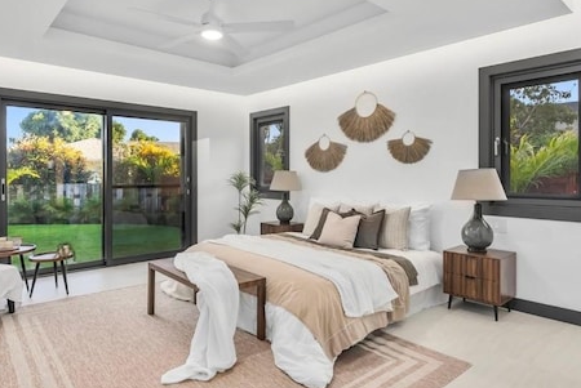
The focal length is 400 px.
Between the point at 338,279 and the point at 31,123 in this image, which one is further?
the point at 31,123

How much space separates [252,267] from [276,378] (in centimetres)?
95

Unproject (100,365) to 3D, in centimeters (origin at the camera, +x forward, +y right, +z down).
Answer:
(257, -127, 114)

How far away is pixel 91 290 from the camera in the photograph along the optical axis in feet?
13.7

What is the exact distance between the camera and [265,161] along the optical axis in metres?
6.56

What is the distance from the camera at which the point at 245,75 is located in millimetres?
5158

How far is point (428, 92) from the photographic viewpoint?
445 cm

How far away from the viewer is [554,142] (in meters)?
3.80

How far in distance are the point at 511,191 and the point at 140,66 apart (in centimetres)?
424

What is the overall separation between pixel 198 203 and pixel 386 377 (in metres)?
4.27

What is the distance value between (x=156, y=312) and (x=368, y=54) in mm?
3449

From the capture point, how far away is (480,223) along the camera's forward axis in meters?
3.79

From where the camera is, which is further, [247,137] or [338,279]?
[247,137]

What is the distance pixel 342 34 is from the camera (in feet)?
12.9

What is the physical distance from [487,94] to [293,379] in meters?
3.20

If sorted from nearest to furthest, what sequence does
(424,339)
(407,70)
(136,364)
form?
(136,364), (424,339), (407,70)

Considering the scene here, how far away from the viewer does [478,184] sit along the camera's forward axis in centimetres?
366

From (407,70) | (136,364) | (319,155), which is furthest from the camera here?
(319,155)

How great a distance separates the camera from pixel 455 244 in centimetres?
431

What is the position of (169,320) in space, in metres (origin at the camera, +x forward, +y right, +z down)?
(3.41, -1.06, 1.10)

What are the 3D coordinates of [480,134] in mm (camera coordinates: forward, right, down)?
(4067, 1841, -589)

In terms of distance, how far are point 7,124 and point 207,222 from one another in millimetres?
3102

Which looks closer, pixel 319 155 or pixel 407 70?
pixel 407 70
